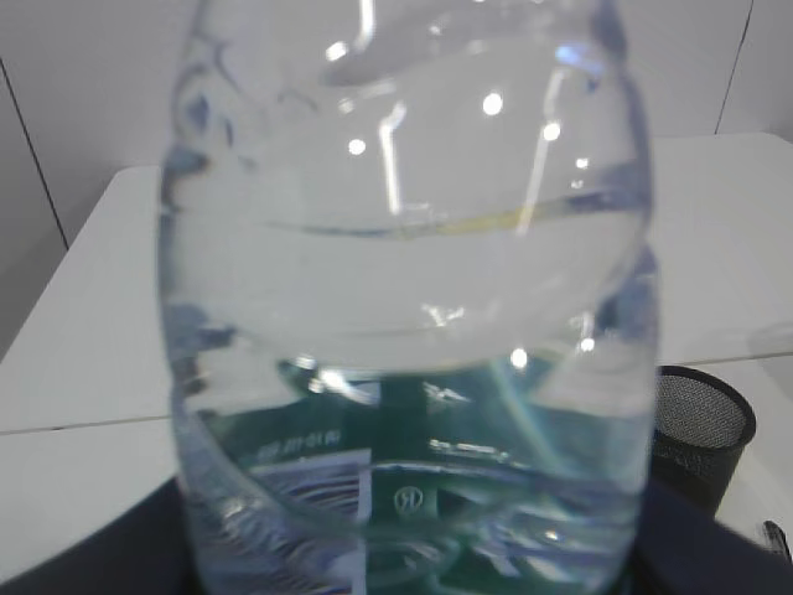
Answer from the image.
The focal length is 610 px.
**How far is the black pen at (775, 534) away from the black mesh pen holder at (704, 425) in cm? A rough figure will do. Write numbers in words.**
ten centimetres

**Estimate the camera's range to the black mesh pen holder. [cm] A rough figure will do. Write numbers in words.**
forty-five centimetres

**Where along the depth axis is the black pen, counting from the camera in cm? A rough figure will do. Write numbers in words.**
forty-five centimetres

